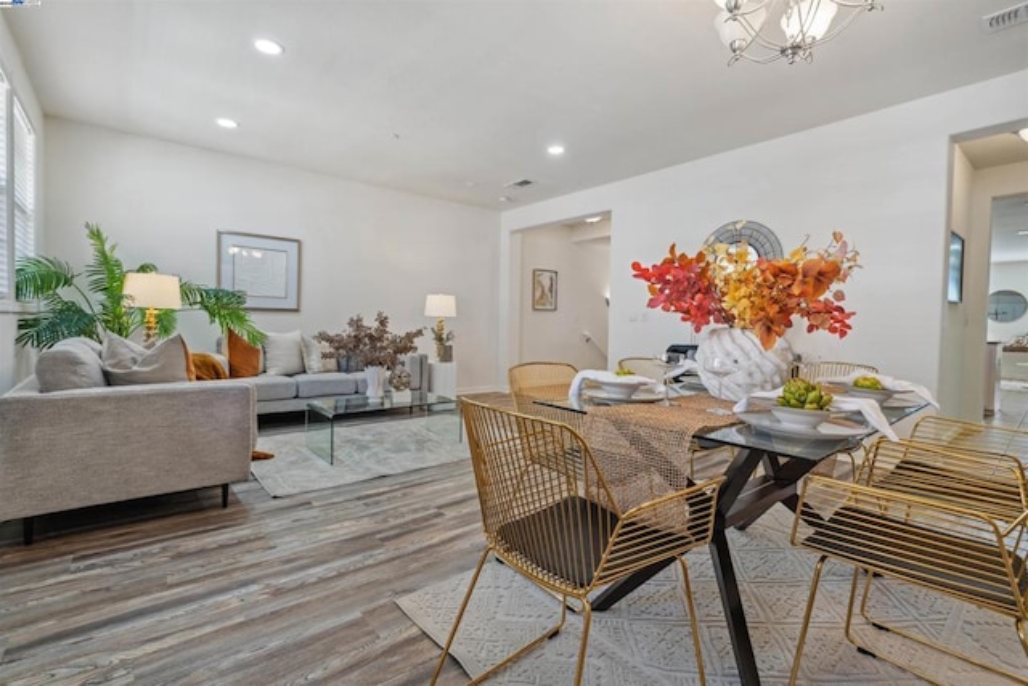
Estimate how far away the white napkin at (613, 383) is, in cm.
181.1
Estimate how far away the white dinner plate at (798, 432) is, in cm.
137.6
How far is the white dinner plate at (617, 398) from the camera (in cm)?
176.5
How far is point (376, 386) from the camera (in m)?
3.806
